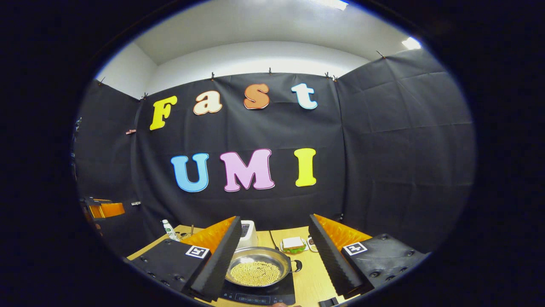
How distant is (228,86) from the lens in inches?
36.53

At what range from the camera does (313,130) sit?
995 mm

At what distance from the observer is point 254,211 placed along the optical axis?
0.92 metres

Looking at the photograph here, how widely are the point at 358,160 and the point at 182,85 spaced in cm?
167.6

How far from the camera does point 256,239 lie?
622 millimetres

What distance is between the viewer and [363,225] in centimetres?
79.1

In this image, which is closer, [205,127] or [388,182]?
[388,182]

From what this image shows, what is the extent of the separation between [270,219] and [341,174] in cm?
68.7

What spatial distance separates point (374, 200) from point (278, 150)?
83.8 centimetres

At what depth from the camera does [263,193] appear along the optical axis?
3.050ft

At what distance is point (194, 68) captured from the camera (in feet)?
3.02

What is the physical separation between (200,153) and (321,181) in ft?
3.05

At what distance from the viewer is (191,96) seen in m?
0.89

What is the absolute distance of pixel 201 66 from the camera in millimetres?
933

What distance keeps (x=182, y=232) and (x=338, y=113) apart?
164.0 centimetres

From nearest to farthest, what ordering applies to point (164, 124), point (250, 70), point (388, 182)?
point (388, 182)
point (164, 124)
point (250, 70)

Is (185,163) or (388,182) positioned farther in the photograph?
(185,163)

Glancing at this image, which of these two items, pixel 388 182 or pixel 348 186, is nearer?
pixel 388 182

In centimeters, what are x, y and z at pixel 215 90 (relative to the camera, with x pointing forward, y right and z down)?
(91.8, -46.6, -60.8)

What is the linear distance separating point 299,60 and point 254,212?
1649 mm

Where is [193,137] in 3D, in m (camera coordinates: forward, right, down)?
(0.885, -0.596, -0.160)

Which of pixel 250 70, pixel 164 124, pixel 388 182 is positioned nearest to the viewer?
pixel 388 182

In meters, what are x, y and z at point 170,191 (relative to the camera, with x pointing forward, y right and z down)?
(0.844, -0.825, 0.313)
